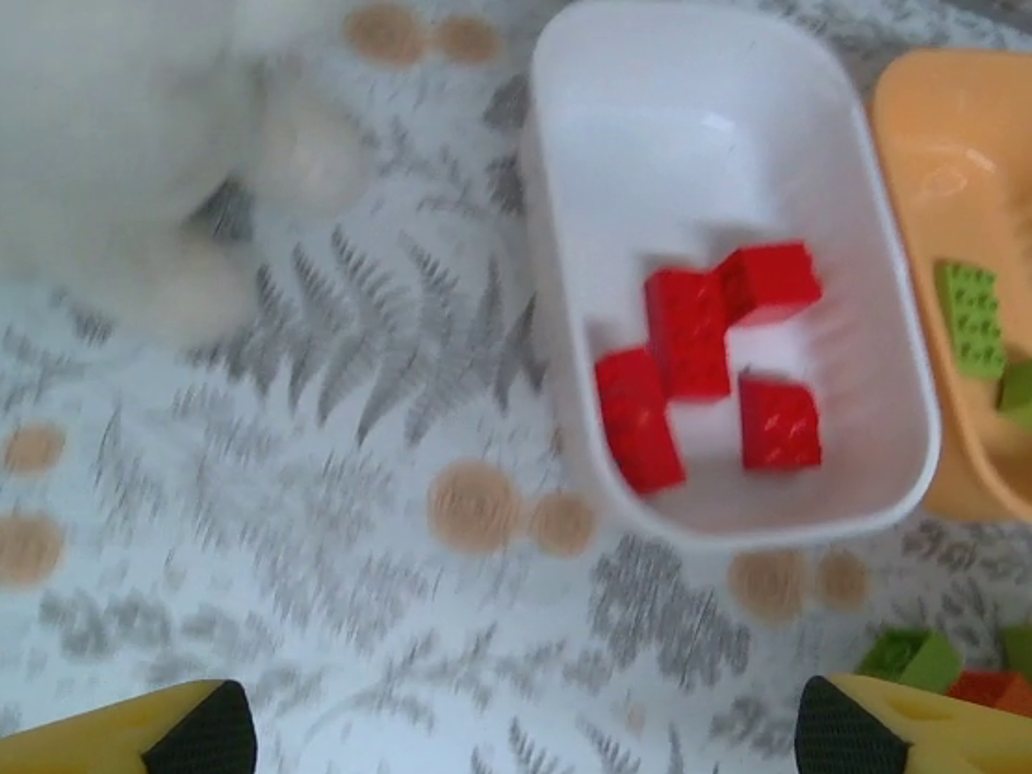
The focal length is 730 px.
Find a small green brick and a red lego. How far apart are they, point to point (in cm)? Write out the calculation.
Small green brick: at (915, 657), depth ~ 32.3 cm
Red lego: at (771, 283), depth ~ 34.0 cm
Gap in the image plane ~ 18.2 cm
Depth gap = 34.0 - 32.3 = 1.7 cm
Total distance = sqrt(gap in the image plane**2 + depth gap**2) = sqrt(18.2**2 + 1.7**2) = 18.3 cm
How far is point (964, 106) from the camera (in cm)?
39.8
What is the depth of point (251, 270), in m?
0.314
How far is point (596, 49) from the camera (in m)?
0.334
